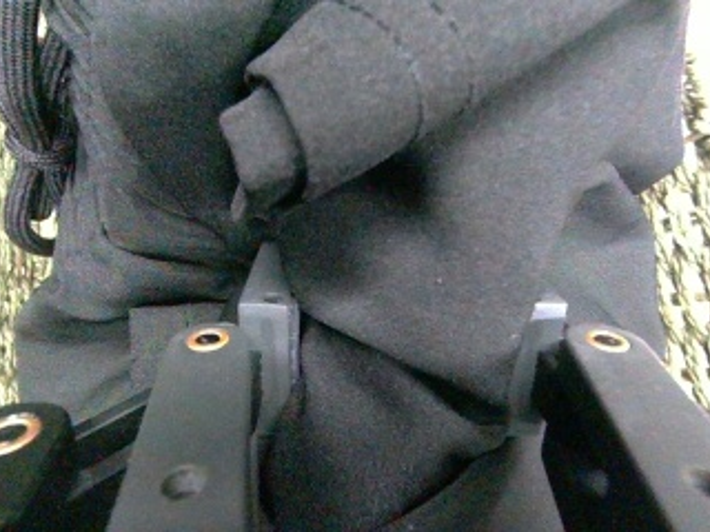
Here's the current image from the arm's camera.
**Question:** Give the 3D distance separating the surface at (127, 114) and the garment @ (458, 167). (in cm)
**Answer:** 5 cm

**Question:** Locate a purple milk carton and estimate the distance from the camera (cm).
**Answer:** no purple milk carton in this image

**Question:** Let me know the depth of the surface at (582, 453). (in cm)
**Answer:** 7 cm

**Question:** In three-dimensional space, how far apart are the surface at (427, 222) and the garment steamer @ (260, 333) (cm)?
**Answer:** not in this picture

